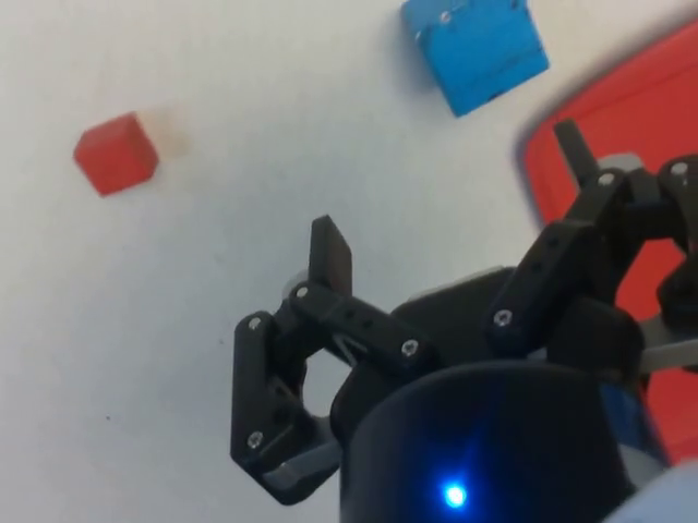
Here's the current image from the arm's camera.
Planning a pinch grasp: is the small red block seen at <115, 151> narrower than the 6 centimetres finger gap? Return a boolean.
True
